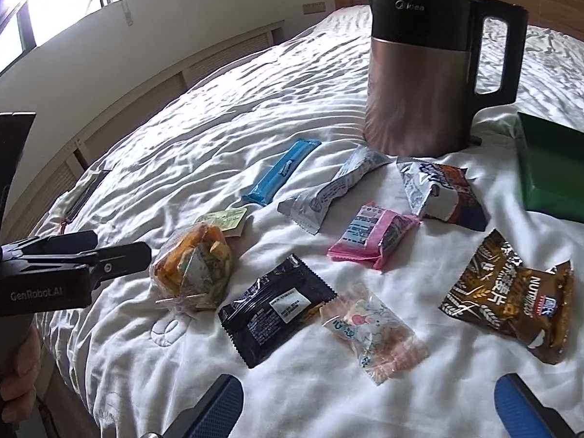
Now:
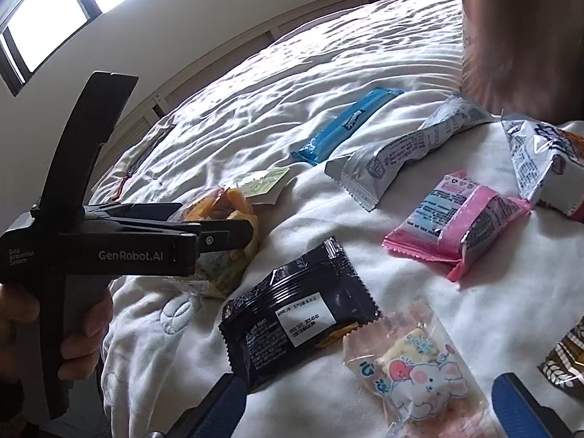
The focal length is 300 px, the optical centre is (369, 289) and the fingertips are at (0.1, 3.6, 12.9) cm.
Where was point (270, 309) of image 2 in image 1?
[263, 303]
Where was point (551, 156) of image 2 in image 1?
[430, 185]
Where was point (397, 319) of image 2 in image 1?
[347, 296]
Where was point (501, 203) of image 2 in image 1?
[400, 220]
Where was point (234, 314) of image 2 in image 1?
[233, 313]
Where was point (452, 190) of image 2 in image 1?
[368, 215]
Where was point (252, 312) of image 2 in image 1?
[249, 308]
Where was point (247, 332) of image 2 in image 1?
[248, 321]
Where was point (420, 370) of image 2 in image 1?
[370, 317]
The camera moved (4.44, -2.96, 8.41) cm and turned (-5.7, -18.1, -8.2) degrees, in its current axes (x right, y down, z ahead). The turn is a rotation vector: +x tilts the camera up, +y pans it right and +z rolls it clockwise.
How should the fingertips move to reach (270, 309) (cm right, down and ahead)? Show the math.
Match in image 1: (263, 303)
Lens distortion: small
With the camera's turn undone = (263, 303) rotated by (5.7, 18.1, 8.2) degrees = (363, 265)
Disparity in x = 363 - 270 = 93 px
Pixels from centre = 363 - 369 = -6 px
Depth = (focal length · move right - pixels from centre · move ahead) / disparity = (300 · 4.44 - (-6) · 8.41) / 93 = (1332 - (-50.46)) / 93 = 1382.46 / 93 = 14.9 cm
Right of the camera ≈ -5.1 cm
Down from the camera ≈ 1.0 cm
Offset = (right, down, depth) - fingertips = (-5.1, 1.0, 14.9) - (0.1, 3.6, 12.9) = (-5.2, -2.6, 2.0) cm
Would the fingertips close on that exact spot? no
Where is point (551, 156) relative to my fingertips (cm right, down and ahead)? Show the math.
Match in image 1: (430, 185)
Lens distortion: too large to triangulate
Depth by eye ≈ 13.1 cm
Right of the camera ≈ 10.1 cm
Down from the camera ≈ -7.4 cm
Offset = (right, down, depth) - fingertips = (10.1, -7.4, 13.1) - (0.1, 3.6, 12.9) = (10.0, -11.0, 0.2) cm
Would the fingertips close on that exact spot? no
